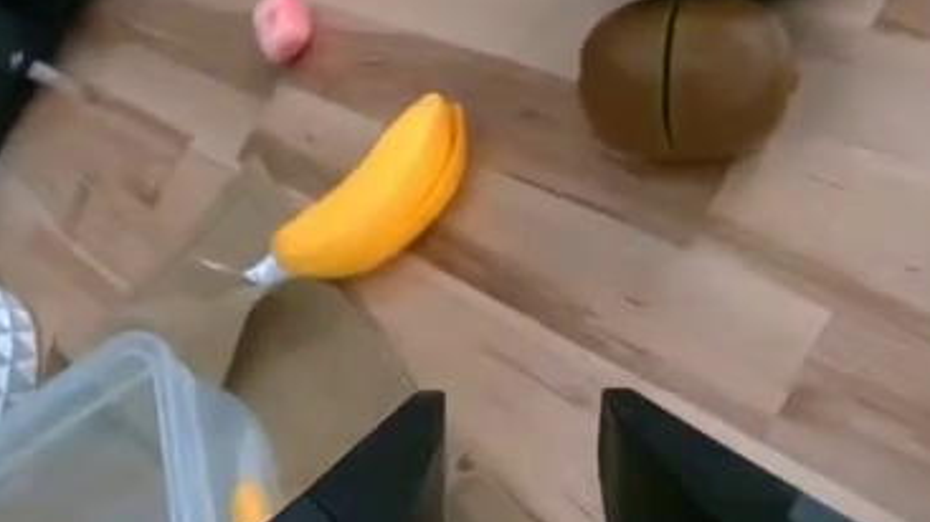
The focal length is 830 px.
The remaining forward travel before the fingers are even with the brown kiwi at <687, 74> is 0.150 m.
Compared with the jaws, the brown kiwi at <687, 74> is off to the right.
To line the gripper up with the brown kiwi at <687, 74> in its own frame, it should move 0.057 m right and 0.029 m up.
